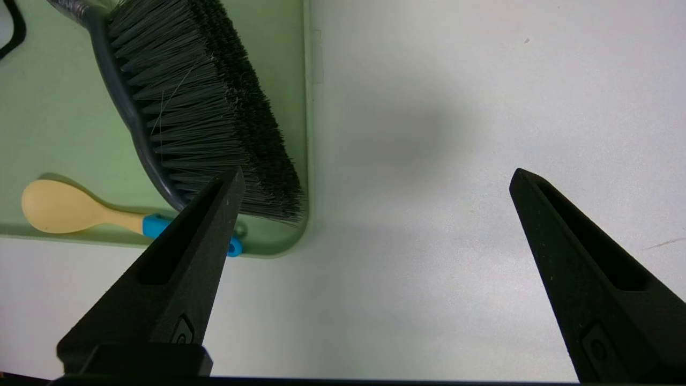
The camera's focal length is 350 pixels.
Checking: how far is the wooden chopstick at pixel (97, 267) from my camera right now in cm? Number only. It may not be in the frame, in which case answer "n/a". n/a
